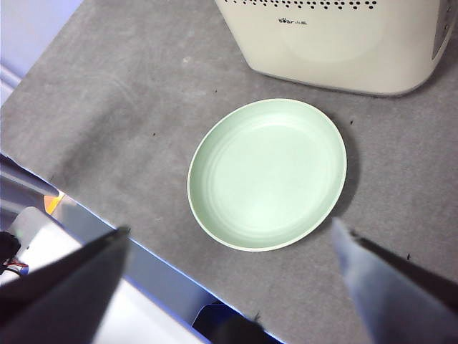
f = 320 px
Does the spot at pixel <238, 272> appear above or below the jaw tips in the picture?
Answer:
below
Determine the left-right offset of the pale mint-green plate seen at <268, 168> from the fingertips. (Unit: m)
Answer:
right: 0.043 m
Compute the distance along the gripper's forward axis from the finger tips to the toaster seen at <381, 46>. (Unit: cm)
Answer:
21.7 cm
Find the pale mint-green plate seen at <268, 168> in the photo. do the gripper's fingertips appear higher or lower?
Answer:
lower
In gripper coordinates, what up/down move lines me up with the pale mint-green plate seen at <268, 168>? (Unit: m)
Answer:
down: 0.072 m
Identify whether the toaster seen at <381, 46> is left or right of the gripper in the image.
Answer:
right
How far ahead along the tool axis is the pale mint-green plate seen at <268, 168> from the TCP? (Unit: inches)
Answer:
10.4 in
